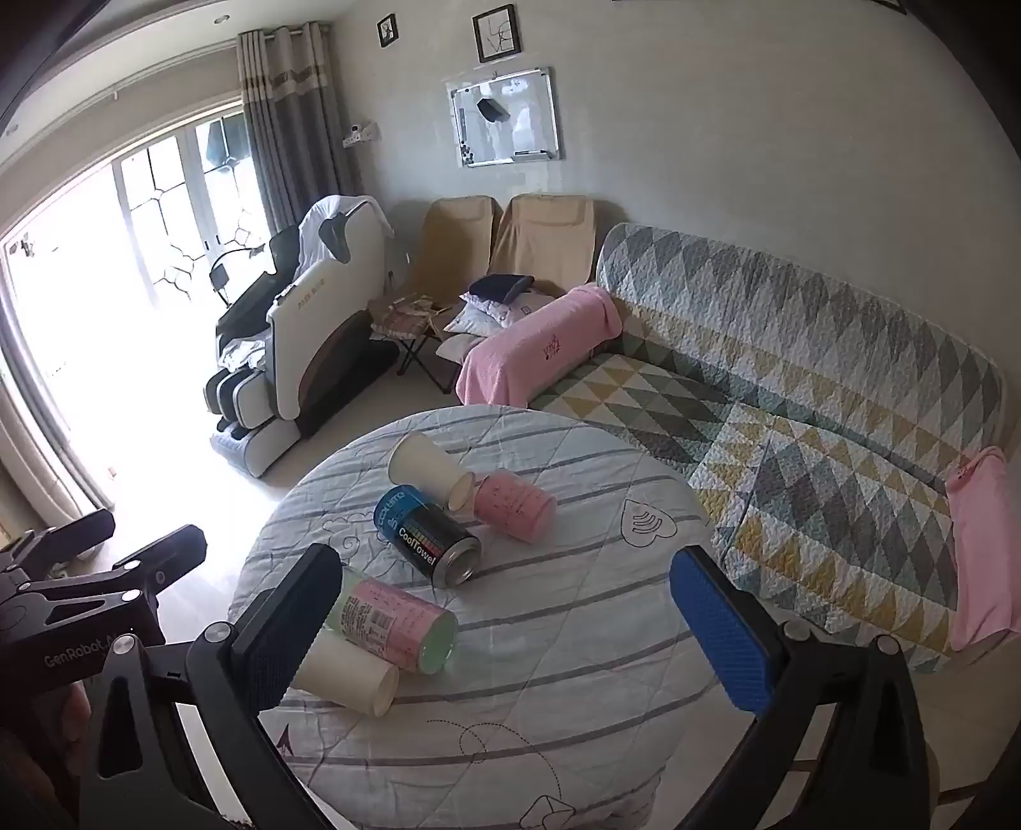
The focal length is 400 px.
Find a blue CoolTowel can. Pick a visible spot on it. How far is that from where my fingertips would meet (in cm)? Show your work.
Where the fingertips would meet: at (506, 546), depth: about 12.9 cm
Blue CoolTowel can: at (416, 525), depth: about 37.5 cm
Forward = object depth - fingertip depth = 37.5 - 12.9 = 24.6 cm
Right of the fingertips: about -8.7 cm
Down from the fingertips: about 5.0 cm
Distance = sqrt(forward^2 + right^2 + down^2) = sqrt(24.6^2 + (-8.7)^2 + 5.0^2) = 26.6 cm
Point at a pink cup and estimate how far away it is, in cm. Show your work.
Position in the image: (512, 505)
Edge pixels: (499, 531), (527, 482)
Size in pixels = sqrt((527 - 499)^2 + (531 - 482)^2) = 56 px
True size: about 5.9 cm
Depth = focal length * true size / size in pixels = 400 * 5.9 / 56 = 42.1 cm
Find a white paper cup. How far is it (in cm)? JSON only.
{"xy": [420, 465], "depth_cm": 44.7}
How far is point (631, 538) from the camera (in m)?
0.397
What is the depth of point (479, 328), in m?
1.501
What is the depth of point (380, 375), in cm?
215.4
